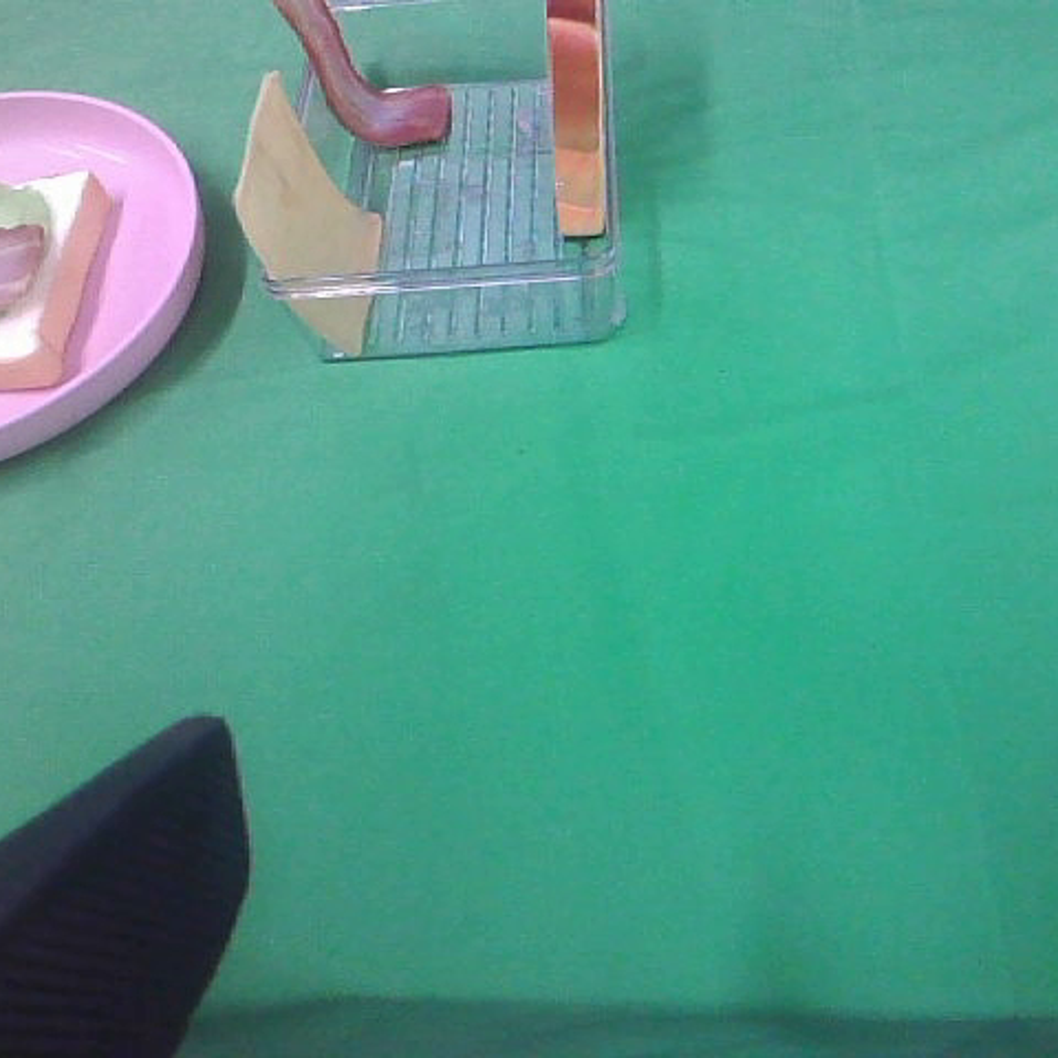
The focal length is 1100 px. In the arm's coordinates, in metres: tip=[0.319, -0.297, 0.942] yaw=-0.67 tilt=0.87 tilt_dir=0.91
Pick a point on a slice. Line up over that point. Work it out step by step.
Slice: at (18, 353)
Going straight down, the gripper lands at: (627, 973)
Gap right in the image ≈ -0.230 m
Gap up in the image ≈ 0.217 m
Image right, in the arm's axes = (cos(yaw), sin(yaw)) = (cos(-0.67), sin(-0.67)) = (0.784, -0.621)
Image up, in the arm's axes = (-sin(yaw), cos(yaw)) = (0.621, 0.784)
Move = gap right × image right + gap up × image up = -0.230 × (0.784, -0.621) + 0.217 × (0.621, 0.784) = (-0.046, 0.313) m
Goal = tip + move = (0.319, -0.297) + (-0.046, 0.313) = (0.273, 0.016) m
Distance to move = √((-0.046)² + 0.313²) = 0.316 m
Already lined up (within 0.02 m)? 0.316 ≥ 0.02, so no
